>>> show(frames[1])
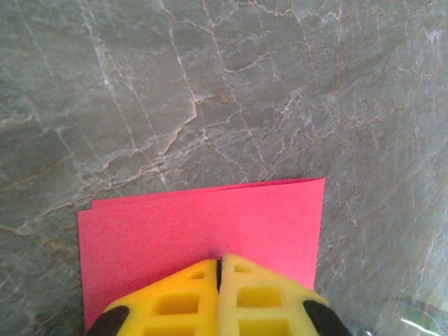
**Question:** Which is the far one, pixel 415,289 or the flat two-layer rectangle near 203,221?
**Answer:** Probably pixel 415,289.

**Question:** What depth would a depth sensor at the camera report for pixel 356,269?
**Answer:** 16.1 cm, roughly.

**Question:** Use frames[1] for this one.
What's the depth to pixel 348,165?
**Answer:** Close to 14.1 cm.

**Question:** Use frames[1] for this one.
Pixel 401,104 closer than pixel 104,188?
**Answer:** No.

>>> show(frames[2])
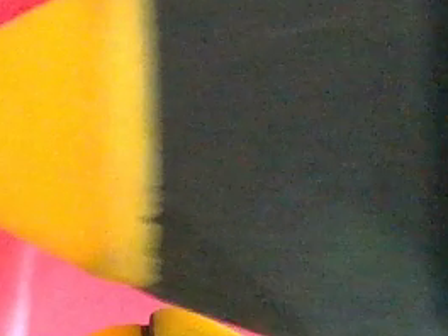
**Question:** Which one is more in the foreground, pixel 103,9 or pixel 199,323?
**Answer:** Pixel 103,9, by the look of it.

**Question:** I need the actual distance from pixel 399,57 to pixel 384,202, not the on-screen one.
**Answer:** Best guess: 1.5 cm.

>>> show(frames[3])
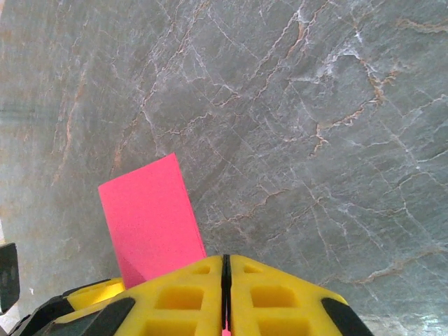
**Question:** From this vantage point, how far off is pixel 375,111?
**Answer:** 11.7 cm.

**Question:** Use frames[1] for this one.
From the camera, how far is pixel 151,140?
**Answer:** Estimated at 7.6 cm.

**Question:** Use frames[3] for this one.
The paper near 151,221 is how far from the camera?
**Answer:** Looks like 22.5 cm.

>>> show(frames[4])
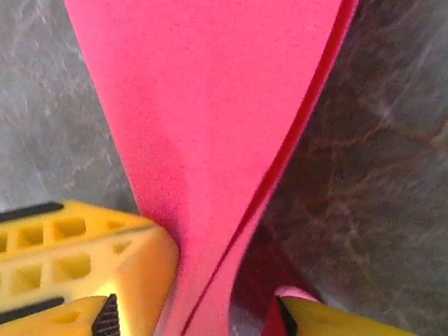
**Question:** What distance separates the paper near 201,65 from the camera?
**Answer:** Estimated at 10.0 cm.

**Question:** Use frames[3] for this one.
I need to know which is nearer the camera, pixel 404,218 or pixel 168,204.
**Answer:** Pixel 404,218, I think.

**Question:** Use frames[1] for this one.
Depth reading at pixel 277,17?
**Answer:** Depth: 10.0 cm.

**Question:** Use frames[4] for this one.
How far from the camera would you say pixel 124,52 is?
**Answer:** 11.6 cm, roughly.

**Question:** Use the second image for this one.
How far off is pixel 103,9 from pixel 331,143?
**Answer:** Estimated: 2.7 cm.

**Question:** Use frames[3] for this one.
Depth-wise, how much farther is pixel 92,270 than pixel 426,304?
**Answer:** Pixel 92,270 is farther by 20.4 cm.

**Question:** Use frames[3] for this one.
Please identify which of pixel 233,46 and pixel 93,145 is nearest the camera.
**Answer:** Pixel 233,46, it seems.

